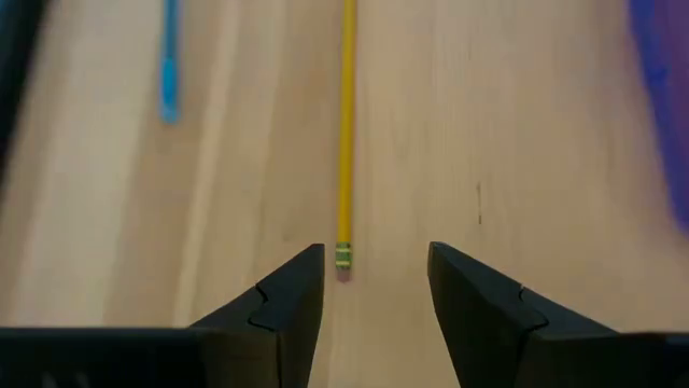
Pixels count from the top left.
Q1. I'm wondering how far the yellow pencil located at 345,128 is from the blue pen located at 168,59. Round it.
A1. 14 cm

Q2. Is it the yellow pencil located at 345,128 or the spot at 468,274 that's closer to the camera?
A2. The spot at 468,274

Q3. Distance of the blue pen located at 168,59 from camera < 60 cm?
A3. Yes

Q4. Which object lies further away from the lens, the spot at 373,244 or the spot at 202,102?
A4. The spot at 202,102

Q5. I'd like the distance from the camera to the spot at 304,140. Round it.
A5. 21 cm

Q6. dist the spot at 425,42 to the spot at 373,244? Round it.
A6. 12 cm

